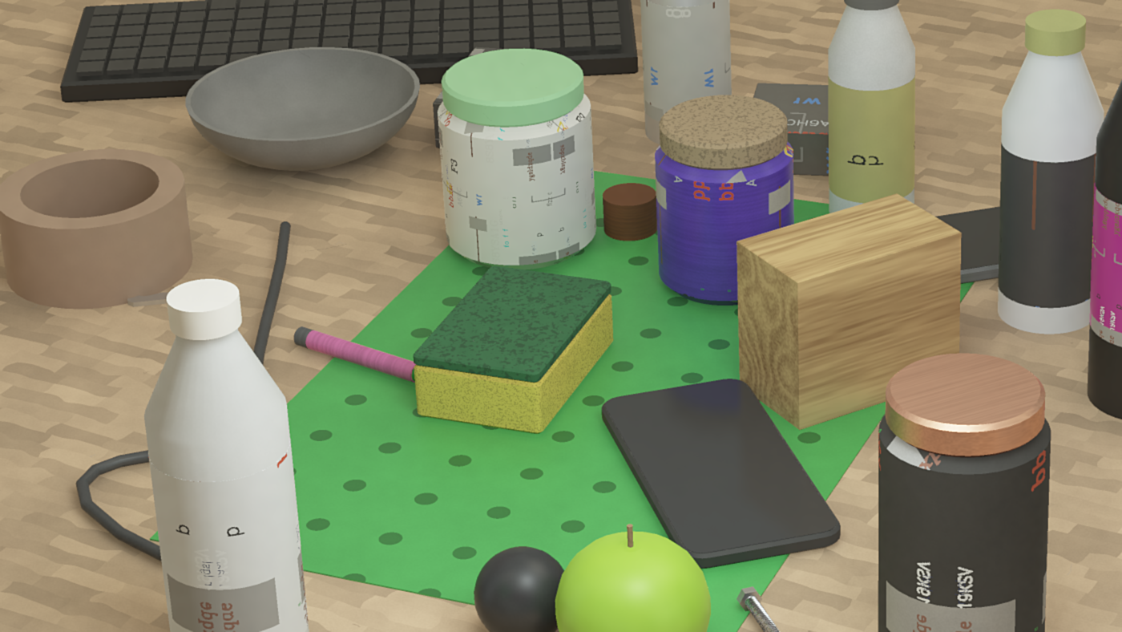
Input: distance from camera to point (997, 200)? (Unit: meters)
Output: Looks like 1.75 metres.
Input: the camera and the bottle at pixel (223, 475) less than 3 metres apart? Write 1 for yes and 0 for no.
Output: 1
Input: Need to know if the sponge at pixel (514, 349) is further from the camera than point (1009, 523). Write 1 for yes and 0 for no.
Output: 1
